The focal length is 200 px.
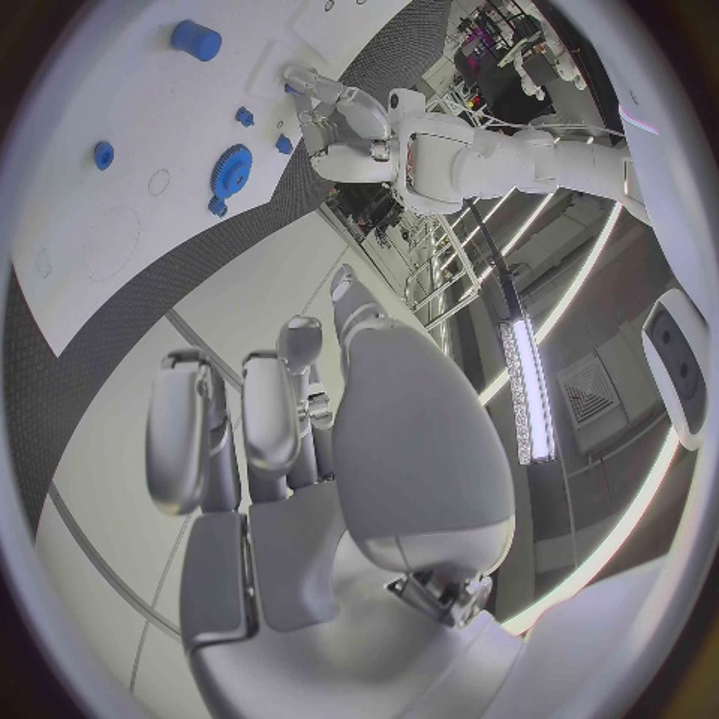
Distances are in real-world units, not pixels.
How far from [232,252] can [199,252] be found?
0.128m

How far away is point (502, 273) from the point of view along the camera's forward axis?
0.600m

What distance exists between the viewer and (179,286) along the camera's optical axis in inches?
11.04

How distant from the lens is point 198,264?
0.300m

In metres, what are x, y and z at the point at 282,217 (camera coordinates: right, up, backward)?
(-0.199, 0.322, -0.507)

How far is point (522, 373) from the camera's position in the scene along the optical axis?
1.657 feet

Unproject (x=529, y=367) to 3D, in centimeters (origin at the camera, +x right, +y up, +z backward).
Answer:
(55.2, -2.1, -49.1)

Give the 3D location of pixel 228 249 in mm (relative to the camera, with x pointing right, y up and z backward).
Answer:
(-267, 190, -368)

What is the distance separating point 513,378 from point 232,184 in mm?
765

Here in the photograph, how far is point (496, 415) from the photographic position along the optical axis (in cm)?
208.3

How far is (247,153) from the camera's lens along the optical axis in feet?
0.616

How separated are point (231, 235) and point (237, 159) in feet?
0.623

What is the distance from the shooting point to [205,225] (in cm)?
23.2

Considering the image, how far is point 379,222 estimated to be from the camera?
6.396 ft

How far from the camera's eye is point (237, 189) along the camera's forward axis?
0.211 m

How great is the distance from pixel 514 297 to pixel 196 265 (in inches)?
35.19

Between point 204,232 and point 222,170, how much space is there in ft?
0.392
